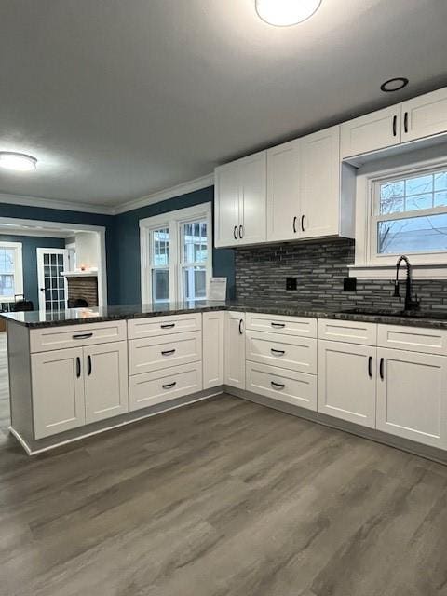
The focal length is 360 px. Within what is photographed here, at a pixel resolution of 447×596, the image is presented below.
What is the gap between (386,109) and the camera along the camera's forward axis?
255 centimetres

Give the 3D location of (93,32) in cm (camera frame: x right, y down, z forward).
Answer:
(-66, -134, 183)

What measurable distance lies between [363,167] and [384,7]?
138 centimetres

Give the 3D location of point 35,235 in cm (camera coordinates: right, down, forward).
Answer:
(-462, -155, 896)

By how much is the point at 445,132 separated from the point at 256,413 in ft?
7.87

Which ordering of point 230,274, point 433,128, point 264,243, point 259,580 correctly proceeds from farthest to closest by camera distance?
point 230,274 → point 264,243 → point 433,128 → point 259,580

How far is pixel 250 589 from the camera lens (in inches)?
51.6

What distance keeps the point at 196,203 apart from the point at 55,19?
2.99 meters

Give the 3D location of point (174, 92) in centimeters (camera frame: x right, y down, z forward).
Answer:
(-33, -138, 244)

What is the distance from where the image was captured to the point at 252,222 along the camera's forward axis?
347 centimetres

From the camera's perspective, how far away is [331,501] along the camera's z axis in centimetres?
182

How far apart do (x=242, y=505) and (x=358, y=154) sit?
2.47m

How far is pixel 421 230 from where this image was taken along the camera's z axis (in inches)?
110

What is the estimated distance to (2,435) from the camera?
8.66ft

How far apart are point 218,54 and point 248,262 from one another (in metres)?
2.22

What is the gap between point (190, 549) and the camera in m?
1.50

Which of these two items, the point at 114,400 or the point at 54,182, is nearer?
the point at 114,400

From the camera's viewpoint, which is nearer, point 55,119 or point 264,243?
point 55,119

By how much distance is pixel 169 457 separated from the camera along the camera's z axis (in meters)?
2.28

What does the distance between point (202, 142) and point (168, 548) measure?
3084 mm

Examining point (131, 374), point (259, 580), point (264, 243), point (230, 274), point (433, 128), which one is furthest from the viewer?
point (230, 274)

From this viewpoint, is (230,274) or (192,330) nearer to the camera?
(192,330)

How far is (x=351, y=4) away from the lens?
5.43 feet
